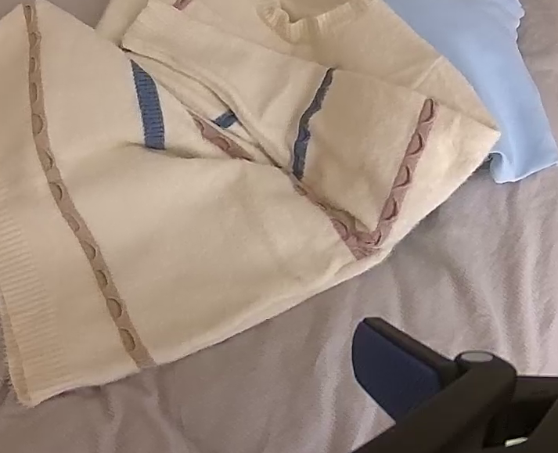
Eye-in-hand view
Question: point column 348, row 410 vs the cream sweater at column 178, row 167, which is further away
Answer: cream sweater at column 178, row 167

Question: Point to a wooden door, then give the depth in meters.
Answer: No wooden door in this image

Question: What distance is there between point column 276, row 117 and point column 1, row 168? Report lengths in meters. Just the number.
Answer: 0.30

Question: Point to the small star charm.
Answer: No small star charm visible

